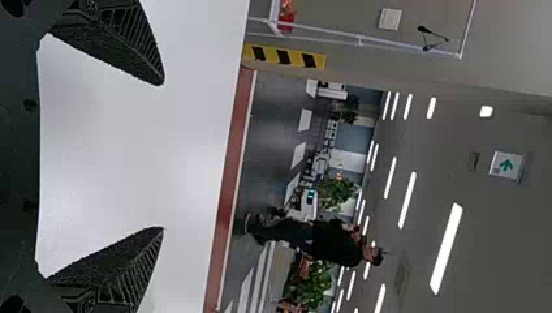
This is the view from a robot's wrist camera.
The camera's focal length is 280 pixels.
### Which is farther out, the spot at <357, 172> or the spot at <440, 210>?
The spot at <357, 172>.

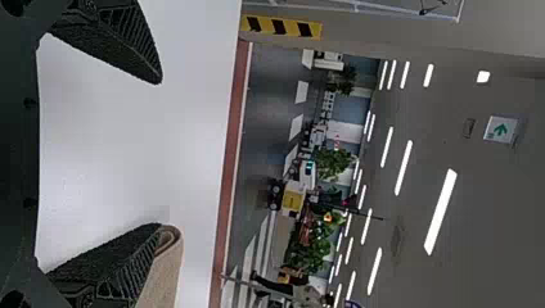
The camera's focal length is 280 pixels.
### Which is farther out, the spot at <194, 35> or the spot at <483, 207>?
The spot at <483, 207>.

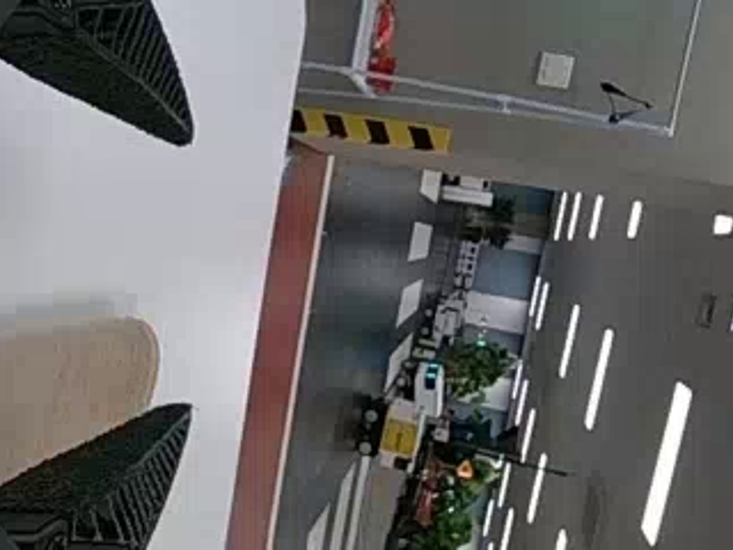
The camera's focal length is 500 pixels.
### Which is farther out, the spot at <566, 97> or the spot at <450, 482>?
The spot at <450, 482>.

